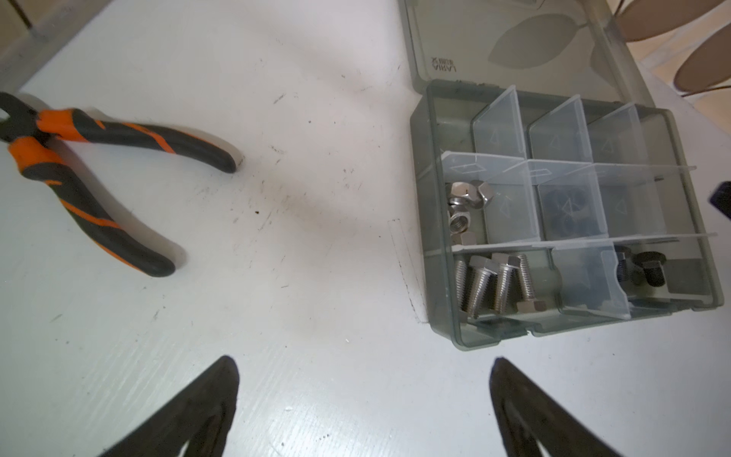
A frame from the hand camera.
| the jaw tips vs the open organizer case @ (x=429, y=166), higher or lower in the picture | lower |
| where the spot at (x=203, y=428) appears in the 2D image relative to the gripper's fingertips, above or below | below |
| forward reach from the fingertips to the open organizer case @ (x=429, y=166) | 6 inches |
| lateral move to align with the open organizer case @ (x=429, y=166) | 2 inches to the right |
